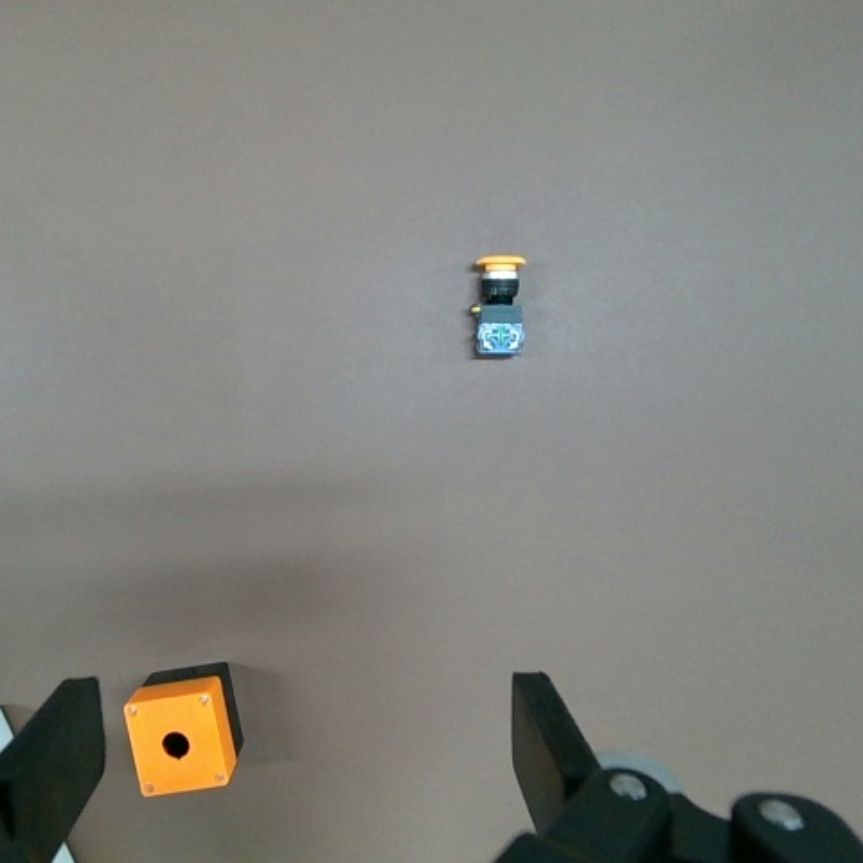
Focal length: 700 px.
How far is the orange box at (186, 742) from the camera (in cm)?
54.8
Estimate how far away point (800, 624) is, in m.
0.574
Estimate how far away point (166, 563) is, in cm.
59.9
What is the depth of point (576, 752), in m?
0.116
